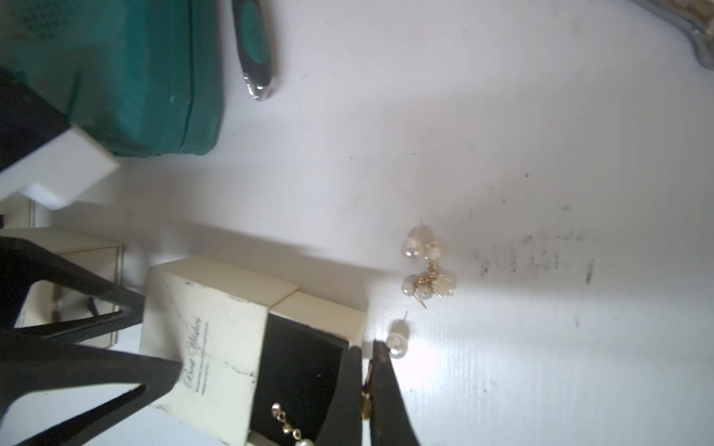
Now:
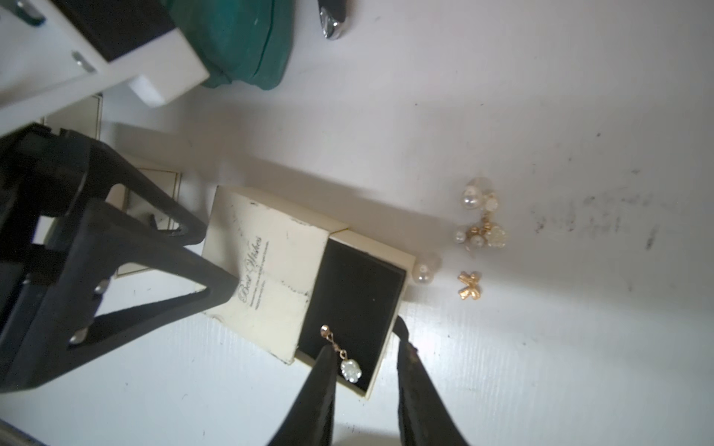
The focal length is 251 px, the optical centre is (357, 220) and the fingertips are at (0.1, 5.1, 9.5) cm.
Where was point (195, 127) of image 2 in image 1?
[134, 197]
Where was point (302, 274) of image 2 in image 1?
[245, 354]
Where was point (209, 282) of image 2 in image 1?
[142, 379]
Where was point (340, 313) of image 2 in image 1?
[291, 388]
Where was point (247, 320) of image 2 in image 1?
[195, 407]
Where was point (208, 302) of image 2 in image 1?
[147, 398]
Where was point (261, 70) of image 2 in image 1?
[187, 140]
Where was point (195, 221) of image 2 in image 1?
[137, 300]
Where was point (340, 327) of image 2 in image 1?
[292, 404]
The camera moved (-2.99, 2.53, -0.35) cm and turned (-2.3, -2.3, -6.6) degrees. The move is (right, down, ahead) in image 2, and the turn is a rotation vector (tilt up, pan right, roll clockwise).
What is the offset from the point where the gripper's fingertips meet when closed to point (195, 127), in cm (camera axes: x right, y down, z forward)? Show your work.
In image 1: (134, 197)
Lens distortion: small
Without the rotation = (134, 197) rotated by (2.3, 2.3, 6.6) degrees = (155, 163)
Shift in x = 155 − 195 = -40 px
Pixels from centre = 155 − 357 = -202 px
Depth = (focal length × move right − pixels from centre × move ahead) ÷ shift = (251 × (-2.99) − (-202) × (-0.35)) ÷ (-40) = (-750.49 − 70.7) ÷ (-40) = -821.19 ÷ (-40) = 20.5 cm
Right of the camera ≈ -13.3 cm
Down from the camera ≈ -7.1 cm
From the fingertips = (right, down, depth) − fingertips = (-13.3, -7.1, 20.5) − (0.1, 5.1, 9.5) = (-13.4, -12.2, 11.0) cm
Between the fingers? no
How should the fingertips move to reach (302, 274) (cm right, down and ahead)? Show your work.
In image 1: (245, 354)
Lens distortion: small
Without the rotation = (245, 354) rotated by (2.3, 2.3, 6.6) degrees = (245, 327)
Shift in x = 245 − 302 = -57 px
Pixels from centre = 245 − 357 = -112 px
Depth = (focal length × move right − pixels from centre × move ahead) ÷ shift = (251 × (-2.99) − (-112) × (-0.35)) ÷ (-57) = (-750.49 − 39.2) ÷ (-57) = -789.69 ÷ (-57) = 13.9 cm
Right of the camera ≈ -3.1 cm
Down from the camera ≈ 2.8 cm
From the fingertips = (right, down, depth) − fingertips = (-3.1, 2.8, 13.9) − (0.1, 5.1, 9.5) = (-3.2, -2.3, 4.4) cm
Between the fingers? no
